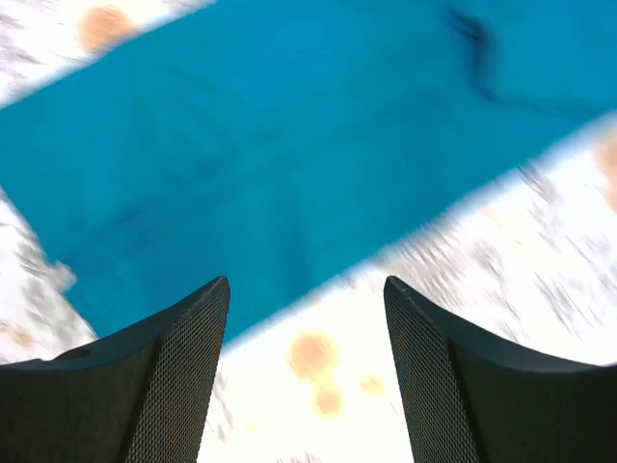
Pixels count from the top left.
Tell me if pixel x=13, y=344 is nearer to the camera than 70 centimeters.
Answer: Yes
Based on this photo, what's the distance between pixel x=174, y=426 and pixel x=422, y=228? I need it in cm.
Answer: ~25.3 centimeters
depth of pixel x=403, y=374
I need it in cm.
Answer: The depth is 12.2 centimeters.
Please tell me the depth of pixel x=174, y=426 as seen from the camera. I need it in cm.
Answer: It's 9.2 centimeters away.
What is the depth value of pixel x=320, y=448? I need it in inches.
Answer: Maybe 12.2 inches.
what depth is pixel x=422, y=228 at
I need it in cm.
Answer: Pixel x=422, y=228 sits about 30.6 centimeters away.
